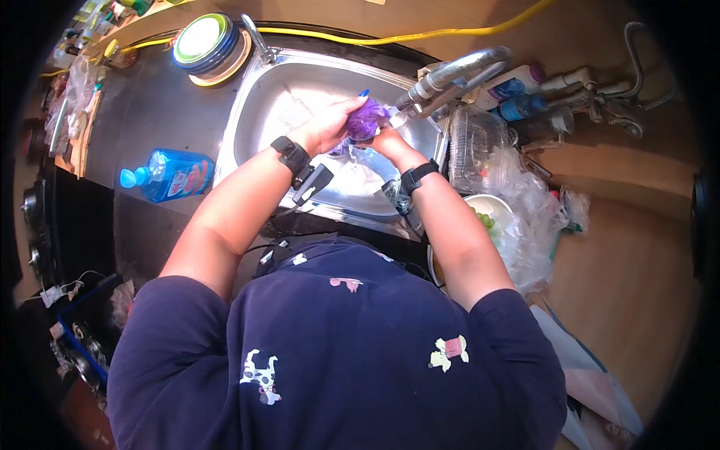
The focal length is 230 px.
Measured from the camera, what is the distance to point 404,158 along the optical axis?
1.238 ft

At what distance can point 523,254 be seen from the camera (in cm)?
51.2

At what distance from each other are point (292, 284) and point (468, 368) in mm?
186

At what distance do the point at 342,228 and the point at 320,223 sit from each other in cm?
5.9

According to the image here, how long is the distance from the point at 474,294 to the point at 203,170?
2.034 ft

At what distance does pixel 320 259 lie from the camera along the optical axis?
0.317 meters

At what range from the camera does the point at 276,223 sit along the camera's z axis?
598mm

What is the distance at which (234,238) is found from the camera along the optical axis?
25.2cm

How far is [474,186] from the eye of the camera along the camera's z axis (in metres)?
0.552

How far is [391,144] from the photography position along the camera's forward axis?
0.385m

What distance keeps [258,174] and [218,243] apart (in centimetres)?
9.7

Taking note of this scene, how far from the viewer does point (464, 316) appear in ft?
0.690

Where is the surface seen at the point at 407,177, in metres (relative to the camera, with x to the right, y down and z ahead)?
(0.086, -0.082, 0.372)

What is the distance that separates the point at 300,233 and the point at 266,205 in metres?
0.304

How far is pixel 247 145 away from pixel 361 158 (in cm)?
35.4

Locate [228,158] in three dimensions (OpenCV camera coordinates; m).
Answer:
(-0.336, -0.181, 0.522)

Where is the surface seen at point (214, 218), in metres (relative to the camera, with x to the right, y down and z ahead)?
(-0.167, -0.011, 0.235)

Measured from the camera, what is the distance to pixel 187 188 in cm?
43.3
